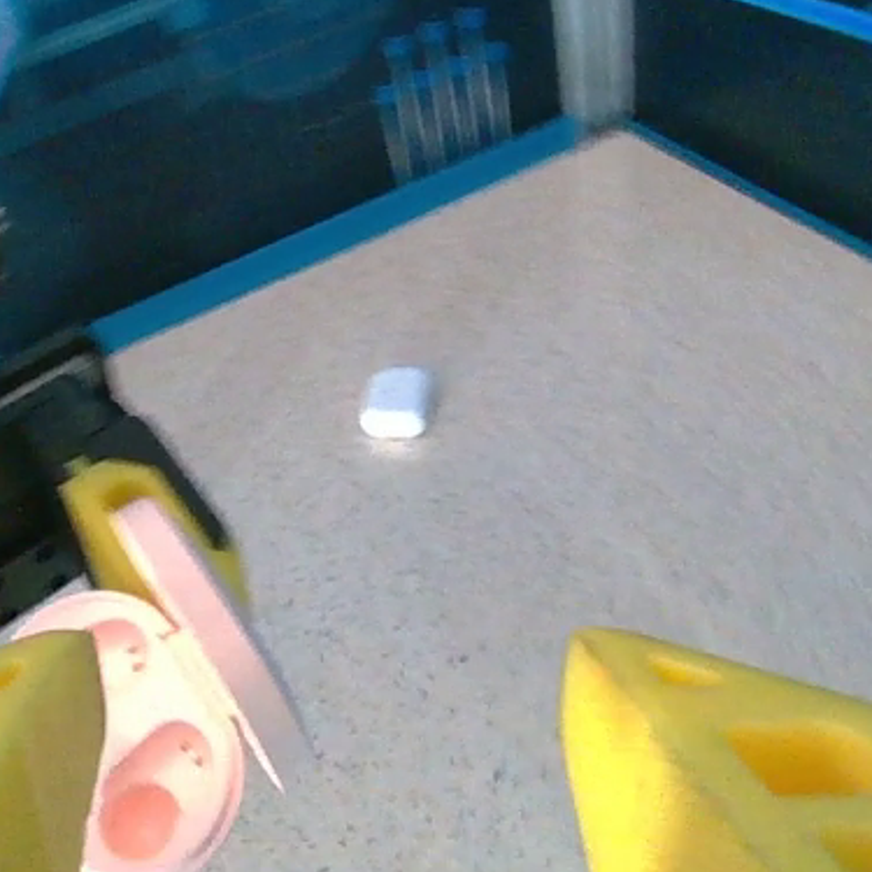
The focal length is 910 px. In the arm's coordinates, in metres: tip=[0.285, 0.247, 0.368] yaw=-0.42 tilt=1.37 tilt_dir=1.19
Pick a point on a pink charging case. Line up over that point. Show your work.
Pink charging case: pixel (182, 803)
Going straight down, the gripper lands: below the picture
Offset right in the picture ≈ -0.044 m
Offset up in the picture ≈ 0.027 m
Picture right, in the arm's axes = (cos(yaw), sin(yaw)) = (cos(-0.42), sin(-0.42)) = (0.913, -0.408)
Picture up, in the arm's axes = (-sin(yaw), cos(yaw)) = (0.408, 0.913)
Move = offset right × picture right + offset up × picture up = -0.044 × (0.913, -0.408) + 0.027 × (0.408, 0.913) = (-0.029, 0.043) m
New position = tip + move = (0.285, 0.247) + (-0.029, 0.043) = (0.256, 0.290) m
Length of the move = √((-0.029)² + 0.043²) = 0.052 m
Lined up before the move (within 0.02 m)? 0.052 ≥ 0.02, so no
